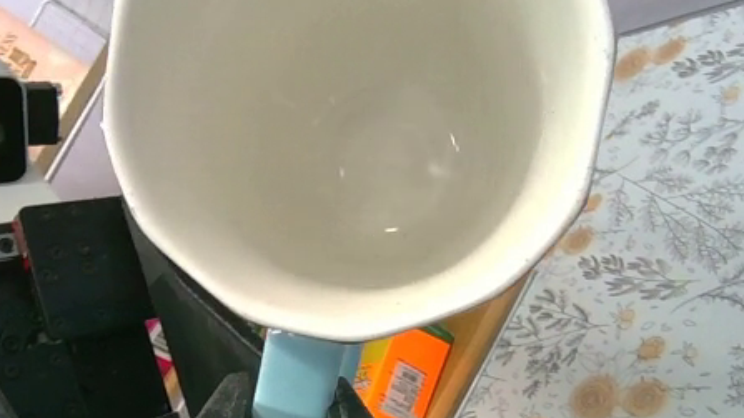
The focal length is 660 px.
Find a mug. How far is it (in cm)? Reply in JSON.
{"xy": [358, 87], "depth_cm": 13.2}
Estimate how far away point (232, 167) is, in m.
0.13
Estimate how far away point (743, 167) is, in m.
0.48
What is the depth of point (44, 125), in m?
0.25
